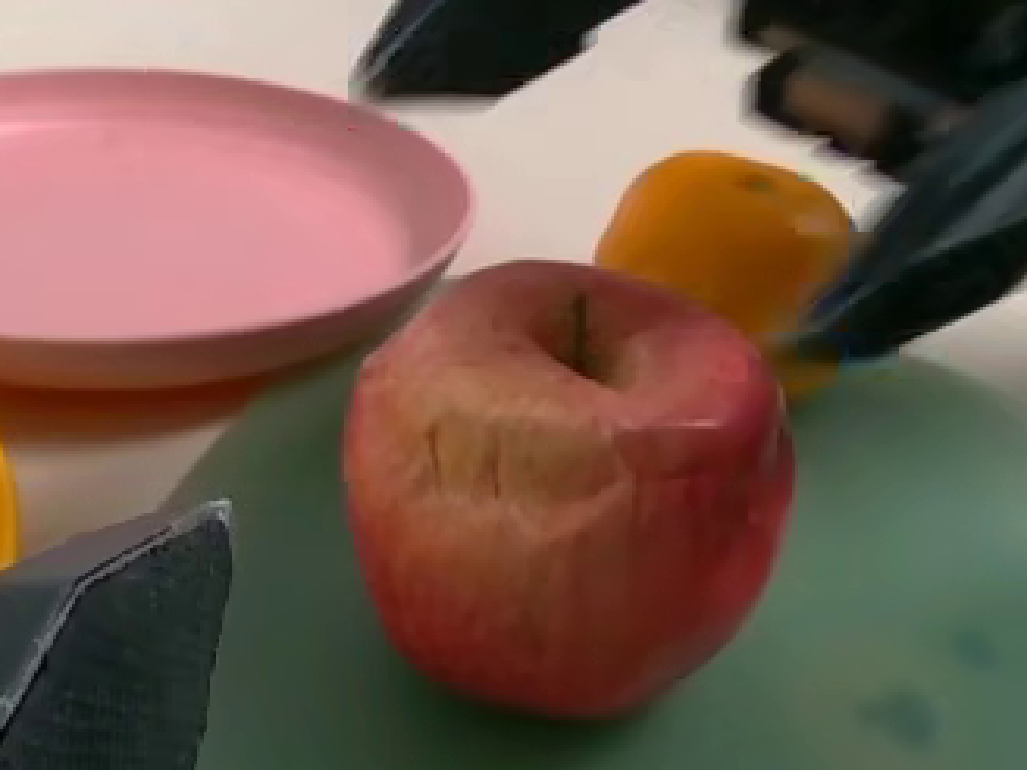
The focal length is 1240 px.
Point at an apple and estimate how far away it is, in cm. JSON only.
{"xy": [565, 477], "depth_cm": 18.2}
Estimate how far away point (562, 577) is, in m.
0.185
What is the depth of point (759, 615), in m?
0.248
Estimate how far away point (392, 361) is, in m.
0.193
